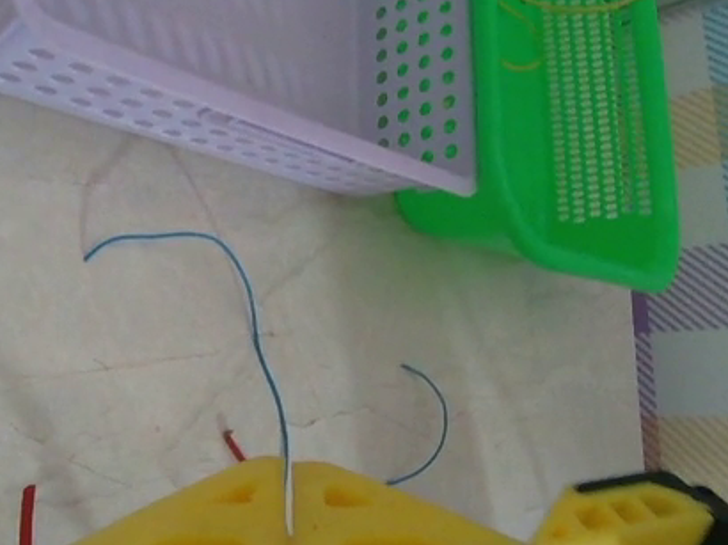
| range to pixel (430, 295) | 19 inches |
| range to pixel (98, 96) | 10 inches |
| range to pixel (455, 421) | 19 inches |
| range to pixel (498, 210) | 15 inches |
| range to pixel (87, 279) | 11 inches |
